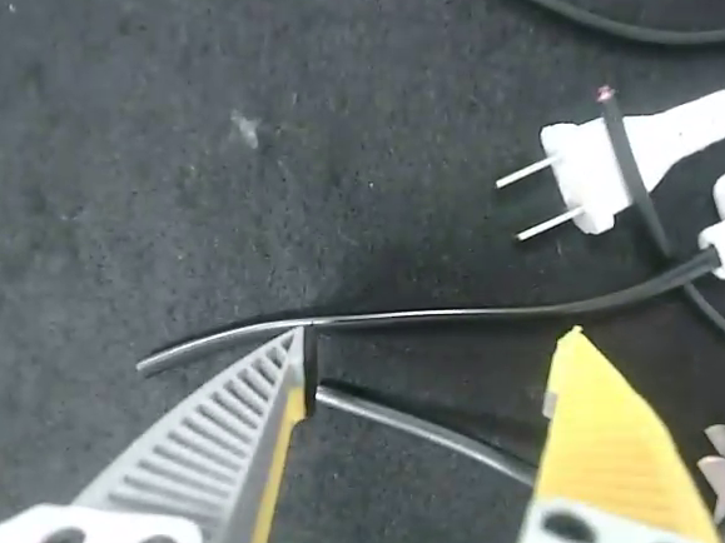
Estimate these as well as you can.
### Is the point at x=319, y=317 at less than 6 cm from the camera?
No.

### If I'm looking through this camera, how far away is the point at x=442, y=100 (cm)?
12.6

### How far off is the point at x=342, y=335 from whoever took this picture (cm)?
13.7

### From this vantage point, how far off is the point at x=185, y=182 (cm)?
13.0

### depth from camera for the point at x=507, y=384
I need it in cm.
14.0

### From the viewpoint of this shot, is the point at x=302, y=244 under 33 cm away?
Yes.

